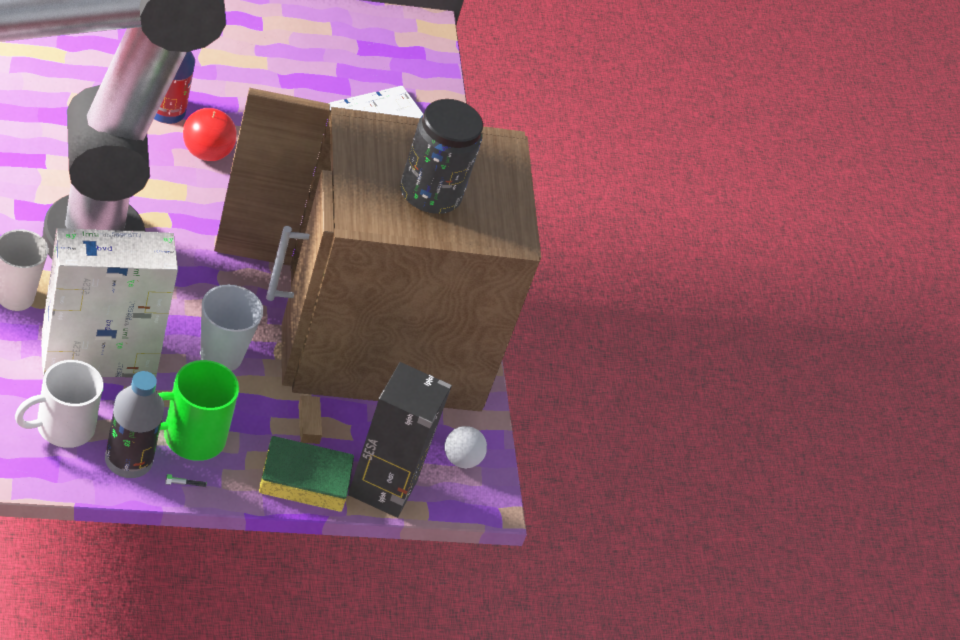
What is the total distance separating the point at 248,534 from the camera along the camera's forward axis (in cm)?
365.9

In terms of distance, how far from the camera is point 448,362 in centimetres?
293.3

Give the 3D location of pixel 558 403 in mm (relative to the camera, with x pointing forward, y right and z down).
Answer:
(4019, 145, 155)

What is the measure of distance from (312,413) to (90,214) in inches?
16.09

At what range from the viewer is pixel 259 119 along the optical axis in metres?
2.901

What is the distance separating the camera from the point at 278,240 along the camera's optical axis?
3.071 meters

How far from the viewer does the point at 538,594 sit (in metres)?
3.721

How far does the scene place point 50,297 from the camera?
2.810 m

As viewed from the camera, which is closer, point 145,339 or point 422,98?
point 145,339

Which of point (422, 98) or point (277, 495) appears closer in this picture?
point (277, 495)

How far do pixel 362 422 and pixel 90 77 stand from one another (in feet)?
2.402

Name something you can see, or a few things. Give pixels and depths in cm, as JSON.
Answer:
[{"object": "box", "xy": [399, 439], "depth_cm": 275.6}, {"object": "cup", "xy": [20, 267], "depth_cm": 286.0}]

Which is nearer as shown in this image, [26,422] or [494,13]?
[26,422]

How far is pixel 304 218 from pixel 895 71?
89.65 inches

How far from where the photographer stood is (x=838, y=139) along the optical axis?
4716 millimetres

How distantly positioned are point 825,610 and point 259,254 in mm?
1341

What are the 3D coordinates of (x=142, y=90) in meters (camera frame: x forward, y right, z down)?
(2.791, -0.434, -0.295)

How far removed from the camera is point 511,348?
4.082 meters
